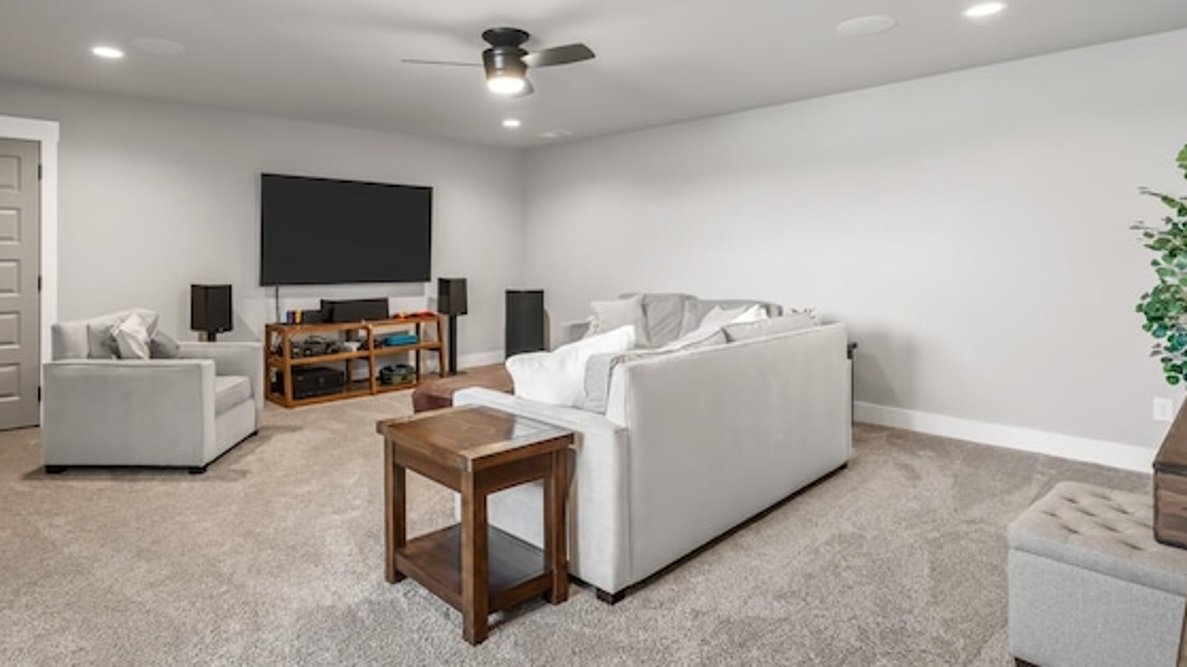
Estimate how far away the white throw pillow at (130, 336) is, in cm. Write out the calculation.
Edge pixels: (132, 312), (132, 359)
Actual size ≈ 27.0 cm
Size in the image = 359 - 312 = 47 px
Focal length ≈ 710 px
Depth = focal length * actual size / size in the image = 710 * 27.0 / 47 = 407.9 cm
